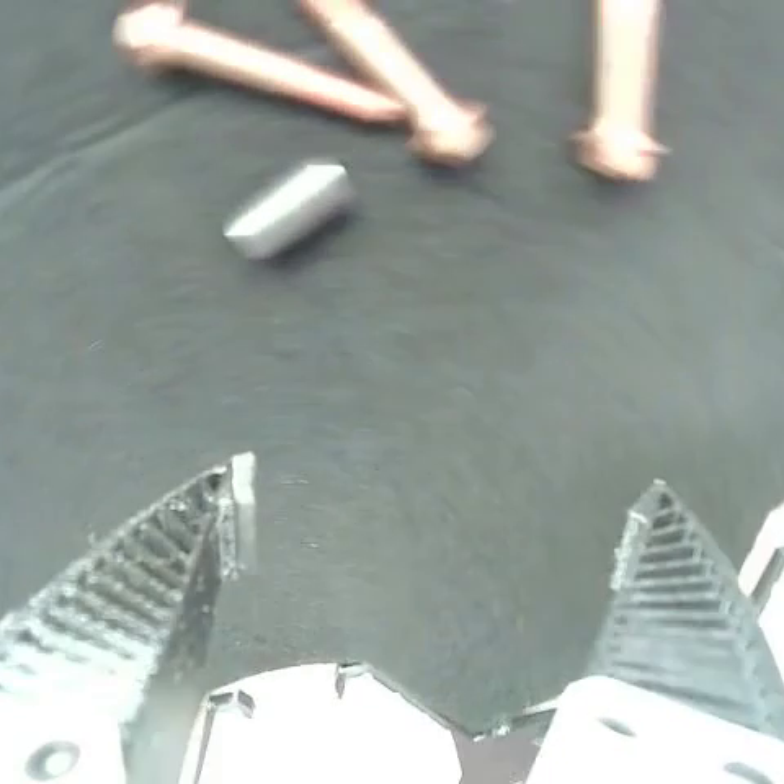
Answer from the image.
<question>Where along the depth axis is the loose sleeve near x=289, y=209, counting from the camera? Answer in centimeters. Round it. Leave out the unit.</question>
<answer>23</answer>
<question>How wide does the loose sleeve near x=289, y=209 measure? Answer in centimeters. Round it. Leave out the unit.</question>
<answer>2</answer>
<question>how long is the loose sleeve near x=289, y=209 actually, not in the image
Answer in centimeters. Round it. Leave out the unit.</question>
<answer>4</answer>
